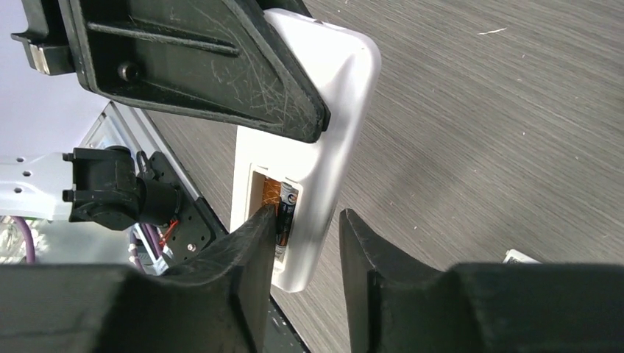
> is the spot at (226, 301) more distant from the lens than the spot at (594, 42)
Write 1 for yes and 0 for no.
0
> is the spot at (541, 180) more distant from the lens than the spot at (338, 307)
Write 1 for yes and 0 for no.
0
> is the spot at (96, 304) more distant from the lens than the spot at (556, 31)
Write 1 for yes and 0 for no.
0
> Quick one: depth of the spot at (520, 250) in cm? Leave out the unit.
27.1
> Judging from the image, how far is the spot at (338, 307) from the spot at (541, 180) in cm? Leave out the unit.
22.7
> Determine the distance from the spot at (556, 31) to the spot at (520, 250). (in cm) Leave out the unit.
20.6
